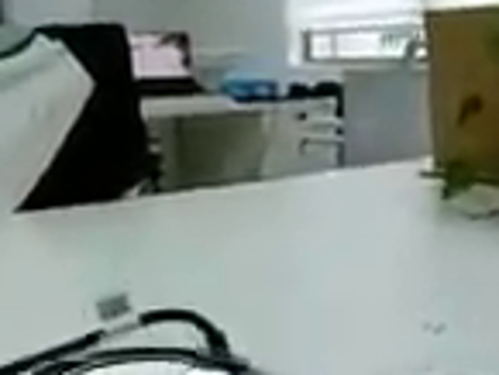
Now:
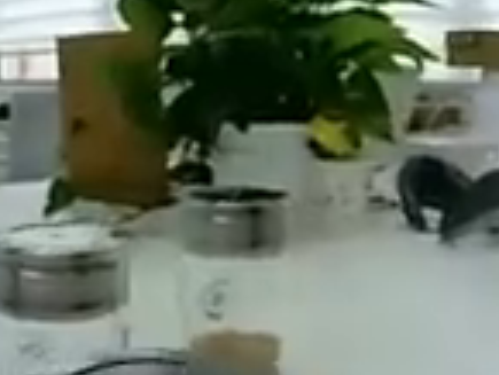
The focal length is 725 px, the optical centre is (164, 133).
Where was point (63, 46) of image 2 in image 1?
[432, 21]
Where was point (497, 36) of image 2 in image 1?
out of view
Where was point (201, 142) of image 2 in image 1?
out of view
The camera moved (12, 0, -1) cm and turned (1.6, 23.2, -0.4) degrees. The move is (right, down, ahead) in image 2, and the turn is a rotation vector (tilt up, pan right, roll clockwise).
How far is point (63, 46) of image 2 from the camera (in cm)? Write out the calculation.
Match in image 1: (432, 21)
Lens distortion: too large to triangulate
Depth ≈ 109.9 cm
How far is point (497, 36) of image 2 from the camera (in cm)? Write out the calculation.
Match in image 1: out of view, so can't triangulate
Depth ≈ 160.8 cm
